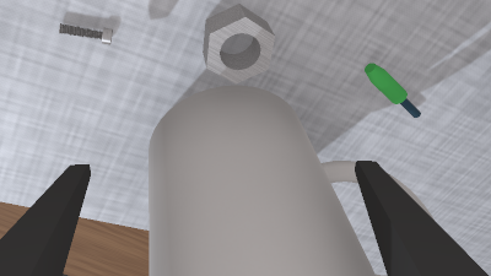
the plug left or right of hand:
right
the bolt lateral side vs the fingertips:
left
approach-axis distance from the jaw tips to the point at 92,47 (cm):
4.1
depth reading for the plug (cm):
19.4
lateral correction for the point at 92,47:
left
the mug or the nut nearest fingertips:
mug
